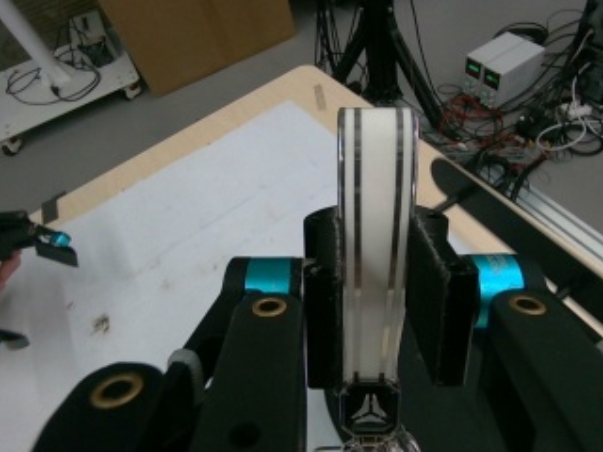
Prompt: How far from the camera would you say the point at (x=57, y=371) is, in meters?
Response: 0.412 meters

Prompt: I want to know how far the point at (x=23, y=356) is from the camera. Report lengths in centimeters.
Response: 43.2 centimeters

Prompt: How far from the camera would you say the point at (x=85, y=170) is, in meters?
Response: 1.692 meters

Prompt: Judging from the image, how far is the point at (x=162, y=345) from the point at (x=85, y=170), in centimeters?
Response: 151.9 centimeters

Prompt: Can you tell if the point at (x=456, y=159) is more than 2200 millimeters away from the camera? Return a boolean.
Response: False

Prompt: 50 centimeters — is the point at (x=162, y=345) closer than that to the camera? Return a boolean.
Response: True

